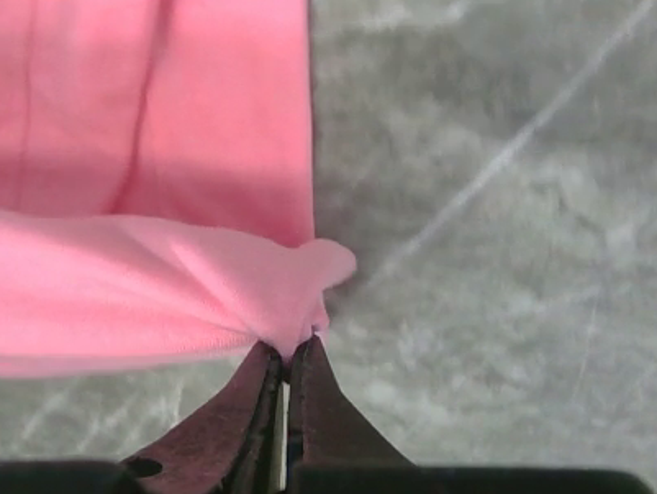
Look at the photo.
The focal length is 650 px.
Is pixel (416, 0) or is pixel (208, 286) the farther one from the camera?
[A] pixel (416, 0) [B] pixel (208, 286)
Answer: [A] pixel (416, 0)
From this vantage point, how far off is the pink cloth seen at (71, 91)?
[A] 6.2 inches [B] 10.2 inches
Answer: [B] 10.2 inches
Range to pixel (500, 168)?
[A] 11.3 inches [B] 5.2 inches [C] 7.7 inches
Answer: [A] 11.3 inches
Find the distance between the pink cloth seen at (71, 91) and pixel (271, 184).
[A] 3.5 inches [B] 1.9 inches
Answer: [A] 3.5 inches
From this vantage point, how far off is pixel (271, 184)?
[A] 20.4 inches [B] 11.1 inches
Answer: [B] 11.1 inches
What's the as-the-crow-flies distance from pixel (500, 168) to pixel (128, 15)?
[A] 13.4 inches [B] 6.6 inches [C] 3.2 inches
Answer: [B] 6.6 inches
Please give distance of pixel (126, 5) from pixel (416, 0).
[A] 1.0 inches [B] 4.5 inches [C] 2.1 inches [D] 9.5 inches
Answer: [B] 4.5 inches
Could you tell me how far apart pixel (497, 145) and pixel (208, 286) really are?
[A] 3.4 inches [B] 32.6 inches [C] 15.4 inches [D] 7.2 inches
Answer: [D] 7.2 inches
